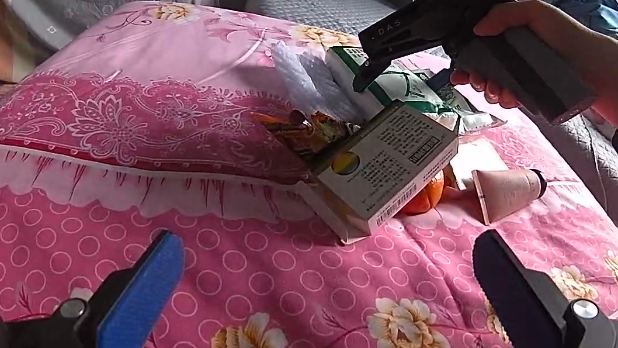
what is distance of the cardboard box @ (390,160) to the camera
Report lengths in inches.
10.0
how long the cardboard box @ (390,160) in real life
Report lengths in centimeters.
11.1
